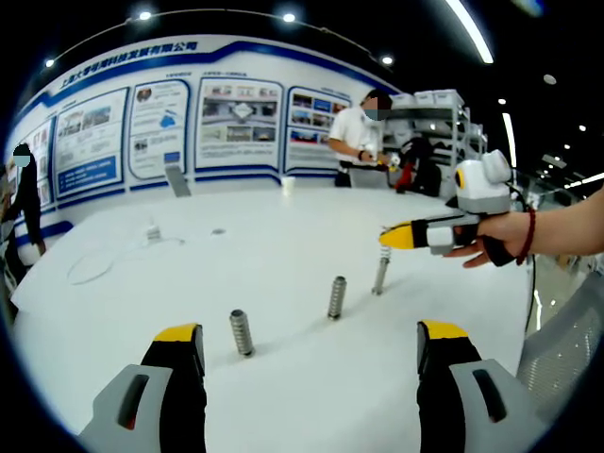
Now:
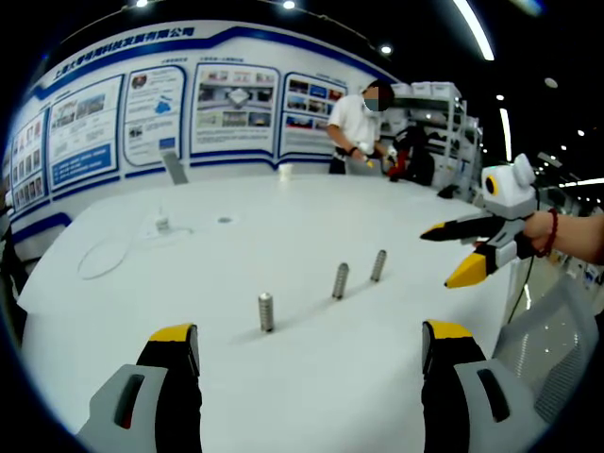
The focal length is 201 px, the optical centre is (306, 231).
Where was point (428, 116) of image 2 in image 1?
[433, 126]
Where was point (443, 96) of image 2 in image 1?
[445, 104]
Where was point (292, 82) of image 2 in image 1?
[295, 96]
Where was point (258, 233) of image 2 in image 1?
[251, 245]
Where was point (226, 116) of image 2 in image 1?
[230, 131]
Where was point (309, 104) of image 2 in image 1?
[313, 118]
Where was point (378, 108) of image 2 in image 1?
[377, 117]
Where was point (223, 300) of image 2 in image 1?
[201, 316]
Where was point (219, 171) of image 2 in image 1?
[224, 186]
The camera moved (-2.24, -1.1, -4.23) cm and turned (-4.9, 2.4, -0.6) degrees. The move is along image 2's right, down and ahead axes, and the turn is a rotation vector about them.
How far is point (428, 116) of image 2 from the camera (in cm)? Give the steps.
Match in image 1: (433, 126)
Lens distortion: too large to triangulate
Estimated depth: about 273.5 cm
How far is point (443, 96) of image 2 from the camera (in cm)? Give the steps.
Match in image 1: (445, 104)
Lens distortion: too large to triangulate
Estimated depth: about 148.8 cm
